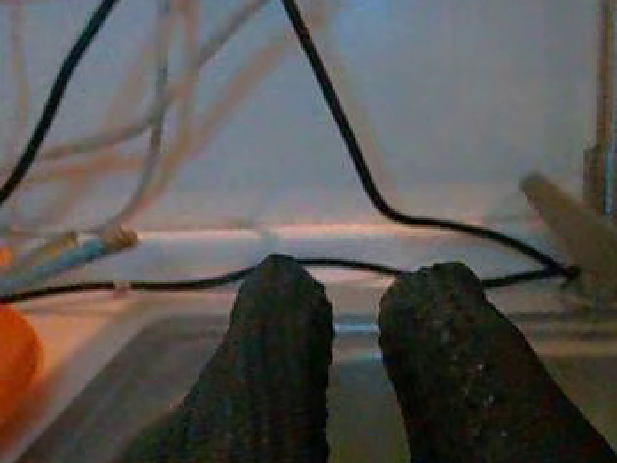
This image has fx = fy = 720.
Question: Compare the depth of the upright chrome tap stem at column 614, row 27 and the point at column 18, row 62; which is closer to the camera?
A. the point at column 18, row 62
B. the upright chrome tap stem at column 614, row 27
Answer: B

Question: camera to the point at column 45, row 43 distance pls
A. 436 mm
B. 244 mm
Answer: A

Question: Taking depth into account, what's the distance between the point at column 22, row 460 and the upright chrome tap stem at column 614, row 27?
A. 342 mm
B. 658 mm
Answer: A

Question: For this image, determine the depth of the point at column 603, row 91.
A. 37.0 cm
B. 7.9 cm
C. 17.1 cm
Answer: A

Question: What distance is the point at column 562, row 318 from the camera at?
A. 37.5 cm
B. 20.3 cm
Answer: A

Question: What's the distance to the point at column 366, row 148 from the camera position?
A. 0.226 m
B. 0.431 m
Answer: B

